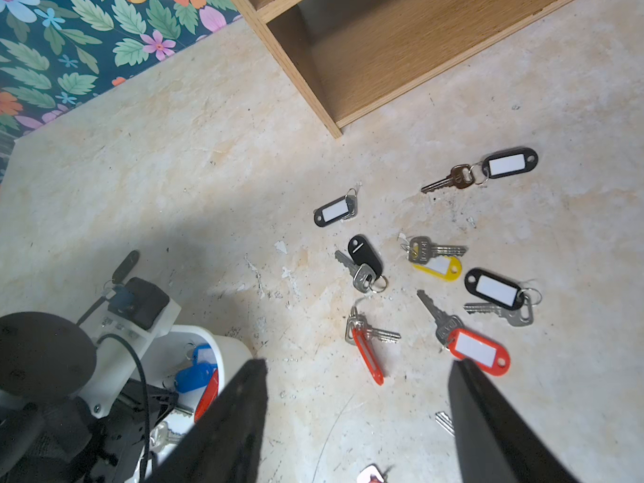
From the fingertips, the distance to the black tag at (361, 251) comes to twenty-three centimetres.
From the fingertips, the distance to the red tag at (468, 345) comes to twenty-one centimetres.
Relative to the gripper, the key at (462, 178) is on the right.
